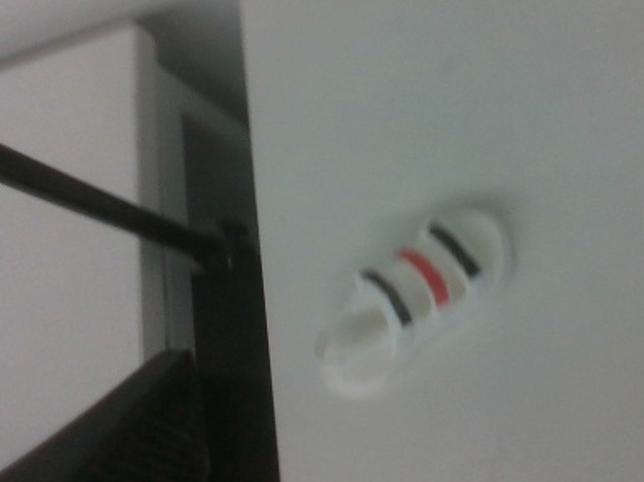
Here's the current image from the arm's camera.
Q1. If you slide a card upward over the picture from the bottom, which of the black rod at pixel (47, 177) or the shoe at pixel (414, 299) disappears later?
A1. the black rod

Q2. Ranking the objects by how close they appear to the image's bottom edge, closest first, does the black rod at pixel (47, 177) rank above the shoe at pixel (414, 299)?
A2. no

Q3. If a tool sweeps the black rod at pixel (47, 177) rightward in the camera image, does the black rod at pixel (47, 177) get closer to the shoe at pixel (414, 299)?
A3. yes

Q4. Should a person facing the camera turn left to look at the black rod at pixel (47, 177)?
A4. no

